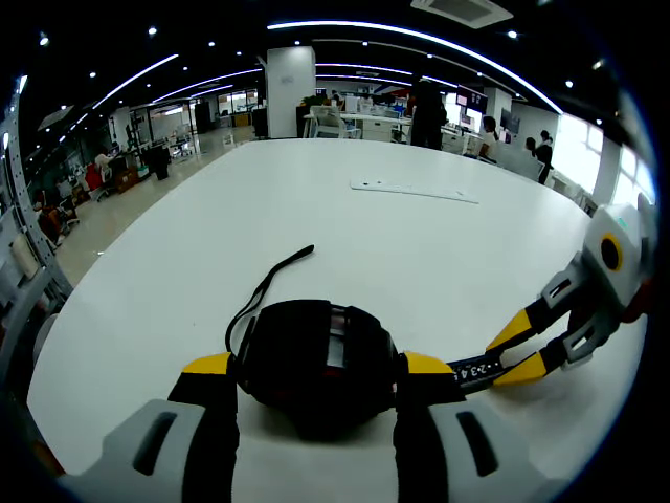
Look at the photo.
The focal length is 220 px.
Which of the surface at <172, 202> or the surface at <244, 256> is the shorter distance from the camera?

The surface at <244, 256>

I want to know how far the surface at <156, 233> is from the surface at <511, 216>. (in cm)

72.0 centimeters

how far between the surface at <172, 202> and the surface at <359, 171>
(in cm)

43.6 centimeters

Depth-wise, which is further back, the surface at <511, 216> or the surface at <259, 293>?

The surface at <511, 216>

